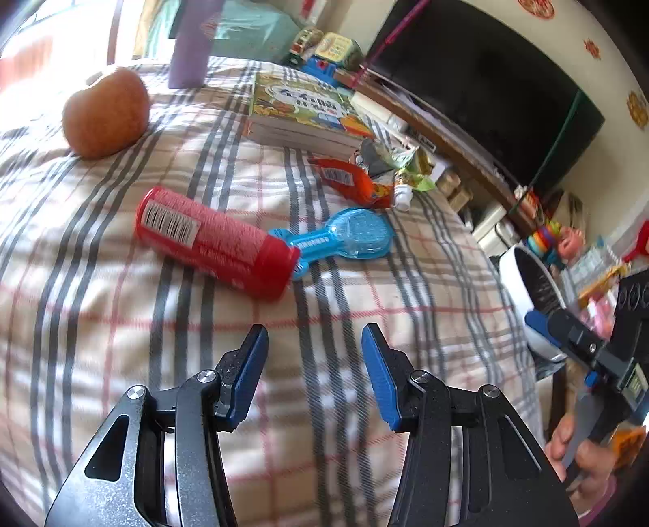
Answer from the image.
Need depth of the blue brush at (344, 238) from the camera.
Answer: 0.171 m
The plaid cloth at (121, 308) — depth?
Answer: 0.100 m
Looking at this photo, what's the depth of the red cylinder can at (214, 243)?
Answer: 0.112 m
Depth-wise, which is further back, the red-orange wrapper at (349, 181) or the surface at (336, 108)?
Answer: the surface at (336, 108)
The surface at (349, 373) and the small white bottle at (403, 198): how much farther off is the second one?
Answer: 0.114 m
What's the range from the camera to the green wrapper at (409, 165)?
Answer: 0.262 m
